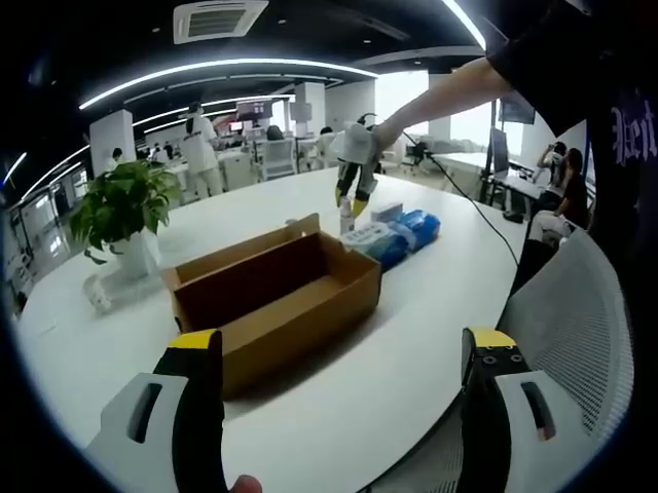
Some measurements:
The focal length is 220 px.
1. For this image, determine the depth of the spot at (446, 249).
0.503 m.
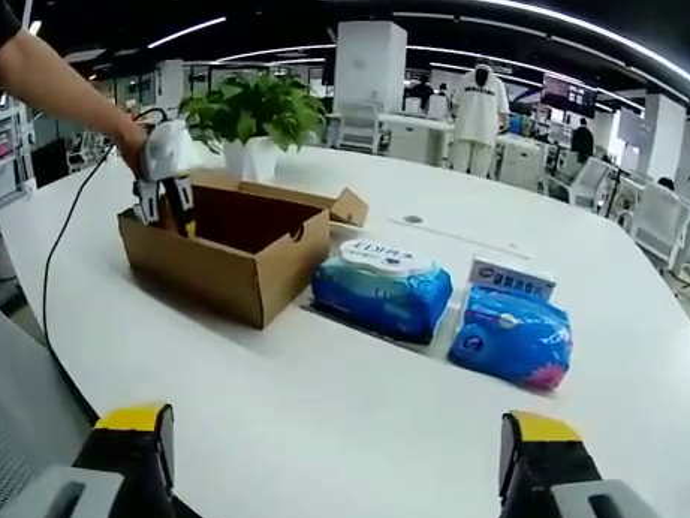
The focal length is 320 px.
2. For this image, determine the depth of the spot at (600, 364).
0.286 m.
